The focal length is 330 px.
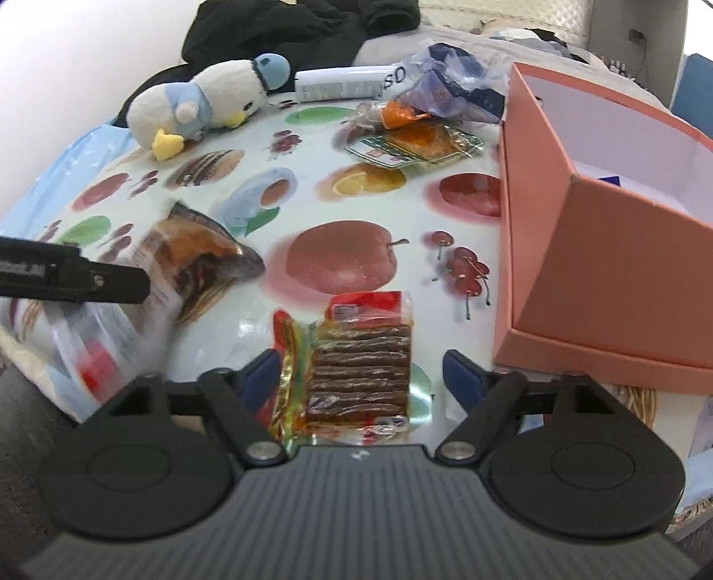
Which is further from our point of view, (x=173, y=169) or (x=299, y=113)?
(x=299, y=113)

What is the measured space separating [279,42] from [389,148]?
43.9cm

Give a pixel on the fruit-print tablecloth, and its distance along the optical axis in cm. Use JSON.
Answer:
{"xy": [357, 210], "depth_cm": 28.3}

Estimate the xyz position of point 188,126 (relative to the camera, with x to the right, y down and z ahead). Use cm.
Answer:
(-24.1, -20.8, 38.0)

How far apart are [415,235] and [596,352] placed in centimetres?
16.0

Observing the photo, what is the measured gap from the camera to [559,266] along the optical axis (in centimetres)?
11.6

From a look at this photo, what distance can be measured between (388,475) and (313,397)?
3.40 inches

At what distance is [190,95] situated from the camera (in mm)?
362

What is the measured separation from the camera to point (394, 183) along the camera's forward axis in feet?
1.029

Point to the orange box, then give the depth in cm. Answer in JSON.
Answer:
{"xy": [593, 250], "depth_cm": 10.4}

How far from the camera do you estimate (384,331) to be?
0.143 m

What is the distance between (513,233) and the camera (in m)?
0.200

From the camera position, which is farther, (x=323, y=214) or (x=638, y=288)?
(x=323, y=214)

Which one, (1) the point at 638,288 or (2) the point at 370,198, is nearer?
(1) the point at 638,288

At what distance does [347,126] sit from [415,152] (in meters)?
0.132

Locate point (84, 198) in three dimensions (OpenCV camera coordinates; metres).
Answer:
(-0.408, -0.114, 0.348)

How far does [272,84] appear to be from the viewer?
0.442m

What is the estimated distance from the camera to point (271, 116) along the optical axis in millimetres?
475

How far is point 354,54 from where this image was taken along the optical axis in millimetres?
569
